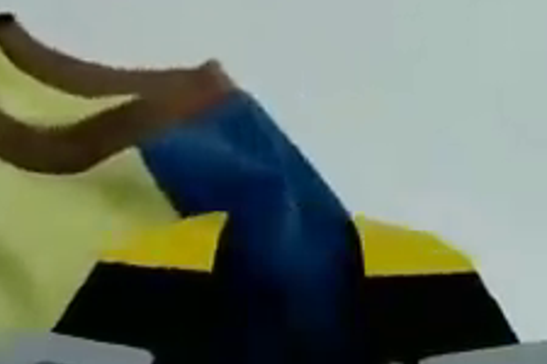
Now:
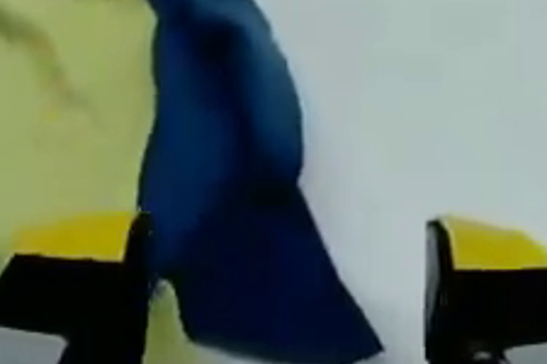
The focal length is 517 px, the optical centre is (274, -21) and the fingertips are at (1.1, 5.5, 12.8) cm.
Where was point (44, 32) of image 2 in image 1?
[17, 257]
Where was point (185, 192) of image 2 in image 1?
out of view
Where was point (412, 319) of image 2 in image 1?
out of view
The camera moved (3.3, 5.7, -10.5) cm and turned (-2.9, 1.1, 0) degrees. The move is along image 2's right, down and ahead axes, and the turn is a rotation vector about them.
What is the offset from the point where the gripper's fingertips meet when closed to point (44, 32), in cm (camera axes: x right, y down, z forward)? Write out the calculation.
In image 1: (17, 257)
Lens distortion: too large to triangulate
Depth by eye ~ 24.8 cm
Right of the camera ~ -11.9 cm
Down from the camera ~ 2.7 cm
From the fingertips = (right, down, depth) - fingertips = (-11.9, 2.7, 24.8) - (1.1, 5.5, 12.8) = (-13.0, -2.8, 12.0) cm
Between the fingers? no
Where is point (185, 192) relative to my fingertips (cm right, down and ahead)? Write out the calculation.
In image 1: out of view, so can't triangulate
Depth by eye ~ 15.9 cm
Right of the camera ~ -2.9 cm
Down from the camera ~ 7.1 cm
From the fingertips = (right, down, depth) - fingertips = (-2.9, 7.1, 15.9) - (1.1, 5.5, 12.8) = (-4.0, 1.6, 3.1) cm
Between the fingers? no
